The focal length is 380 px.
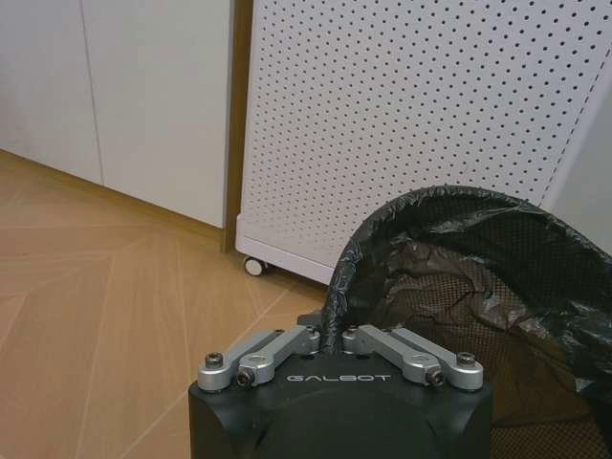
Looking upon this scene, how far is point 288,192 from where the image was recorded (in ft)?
2.420

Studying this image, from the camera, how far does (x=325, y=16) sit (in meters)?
0.591

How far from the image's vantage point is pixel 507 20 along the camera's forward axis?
0.494 meters

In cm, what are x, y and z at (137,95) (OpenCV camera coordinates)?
(-38.9, -31.7, 84.8)

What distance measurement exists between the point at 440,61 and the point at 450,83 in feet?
0.115

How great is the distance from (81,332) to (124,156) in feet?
1.553

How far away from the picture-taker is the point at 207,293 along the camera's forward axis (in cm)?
79.1

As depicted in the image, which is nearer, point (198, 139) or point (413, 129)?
point (413, 129)

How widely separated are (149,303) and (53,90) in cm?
65.6

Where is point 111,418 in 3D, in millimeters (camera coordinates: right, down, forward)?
(-271, 253, 513)

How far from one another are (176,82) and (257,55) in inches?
8.90

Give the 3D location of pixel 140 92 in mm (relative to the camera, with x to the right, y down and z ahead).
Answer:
(-379, -321, 842)

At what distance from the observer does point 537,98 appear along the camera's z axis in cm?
51.1

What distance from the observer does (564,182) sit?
1.814 ft

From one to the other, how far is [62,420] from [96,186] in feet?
2.603

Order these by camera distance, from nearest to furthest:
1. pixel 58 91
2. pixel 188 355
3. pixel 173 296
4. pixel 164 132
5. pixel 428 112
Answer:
pixel 428 112 < pixel 188 355 < pixel 173 296 < pixel 164 132 < pixel 58 91

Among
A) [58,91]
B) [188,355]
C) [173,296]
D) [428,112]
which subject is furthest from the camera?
[58,91]

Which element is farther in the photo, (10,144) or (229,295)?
(10,144)

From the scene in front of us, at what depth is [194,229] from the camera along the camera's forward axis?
3.250 feet

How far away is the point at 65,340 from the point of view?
62.2 centimetres

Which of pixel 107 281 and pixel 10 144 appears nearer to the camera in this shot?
pixel 107 281

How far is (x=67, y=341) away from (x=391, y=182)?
0.605m

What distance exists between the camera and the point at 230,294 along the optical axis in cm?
79.8
